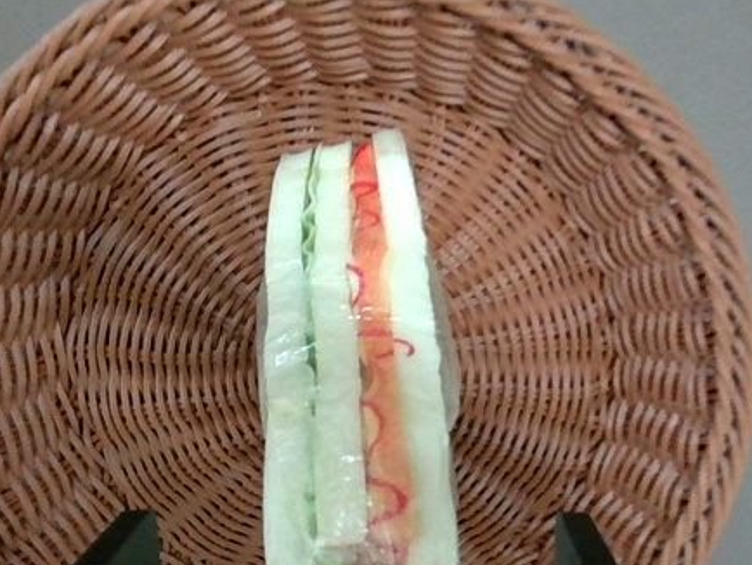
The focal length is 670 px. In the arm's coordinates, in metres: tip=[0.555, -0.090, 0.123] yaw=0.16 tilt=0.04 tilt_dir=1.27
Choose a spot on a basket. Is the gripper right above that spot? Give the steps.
Basket: at (78, 371)
Where the gripper would land: (362, 522)
Error right in the picture ≈ -0.119 m
Error up in the picture ≈ 0.014 m
Picture right, in the arm's axes = (cos(yaw), sin(yaw)) = (cos(0.16), sin(0.16)) = (0.987, 0.159)
Picture up, in the arm's axes = (-sin(yaw), cos(yaw)) = (-0.159, 0.987)
Move = error right · picture right + error up · picture up = -0.119 · (0.987, 0.159) + 0.014 · (-0.159, 0.987) = (-0.120, -0.005) m
Target = tip + move = (0.555, -0.090) + (-0.120, -0.005) = (0.435, -0.095) m
Distance to move = √((-0.120)² + (-0.005)²) = 0.120 m
Lined up (within 0.02 m)? 0.120 ≥ 0.02, so no
